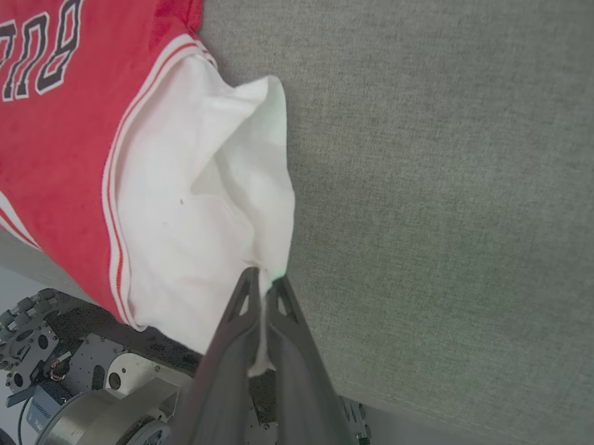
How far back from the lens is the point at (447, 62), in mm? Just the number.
139
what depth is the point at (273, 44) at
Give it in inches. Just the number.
5.9
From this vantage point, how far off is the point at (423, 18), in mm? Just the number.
139
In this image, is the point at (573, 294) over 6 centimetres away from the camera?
Yes
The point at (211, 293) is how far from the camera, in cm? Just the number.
13.2
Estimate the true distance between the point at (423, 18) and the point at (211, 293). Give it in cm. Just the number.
15.2
